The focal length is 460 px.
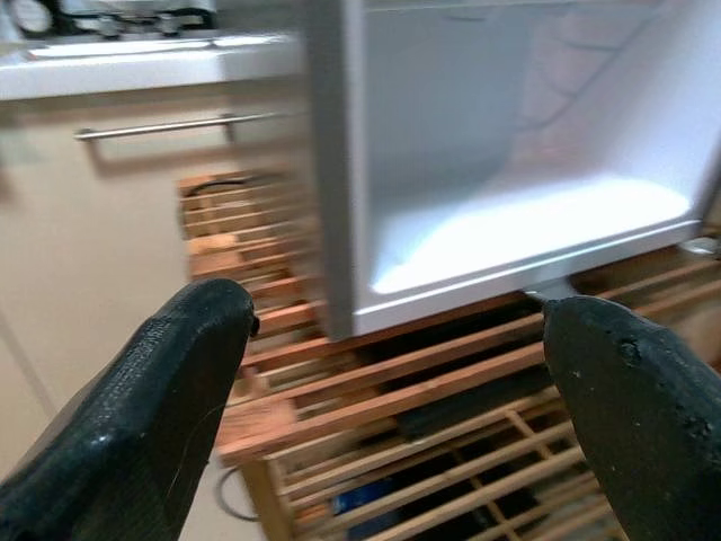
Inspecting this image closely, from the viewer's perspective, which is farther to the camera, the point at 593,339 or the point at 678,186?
the point at 678,186

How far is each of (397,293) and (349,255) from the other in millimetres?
57

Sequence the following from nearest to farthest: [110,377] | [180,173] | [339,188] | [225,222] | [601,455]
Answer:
[110,377]
[601,455]
[339,188]
[225,222]
[180,173]

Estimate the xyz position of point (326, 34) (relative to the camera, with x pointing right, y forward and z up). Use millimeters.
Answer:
(-17, 241, 123)

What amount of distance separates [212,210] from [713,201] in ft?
1.78

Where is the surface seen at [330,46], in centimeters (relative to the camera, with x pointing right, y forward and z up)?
(-1.5, 24.4, 11.8)

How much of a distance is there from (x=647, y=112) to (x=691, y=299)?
7.74 inches

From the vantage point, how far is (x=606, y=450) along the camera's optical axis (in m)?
0.08

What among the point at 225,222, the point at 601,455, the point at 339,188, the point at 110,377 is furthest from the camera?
the point at 225,222

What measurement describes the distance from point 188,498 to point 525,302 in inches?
15.45

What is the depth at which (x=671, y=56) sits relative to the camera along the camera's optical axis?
0.43 metres

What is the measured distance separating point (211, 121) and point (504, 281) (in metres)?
0.46

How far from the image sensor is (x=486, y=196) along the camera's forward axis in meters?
0.51

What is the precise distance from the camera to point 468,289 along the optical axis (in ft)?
1.23

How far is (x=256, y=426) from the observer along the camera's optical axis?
28.4cm

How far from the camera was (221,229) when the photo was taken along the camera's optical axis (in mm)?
536

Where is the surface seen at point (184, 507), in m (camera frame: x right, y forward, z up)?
(-0.028, 0.073, -0.039)

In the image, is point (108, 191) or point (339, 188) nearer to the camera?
point (339, 188)

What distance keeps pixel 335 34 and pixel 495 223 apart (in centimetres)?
26.4

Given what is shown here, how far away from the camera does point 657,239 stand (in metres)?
0.44

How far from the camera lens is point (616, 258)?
433 millimetres

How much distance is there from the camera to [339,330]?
0.34 meters

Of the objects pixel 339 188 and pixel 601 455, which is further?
pixel 339 188
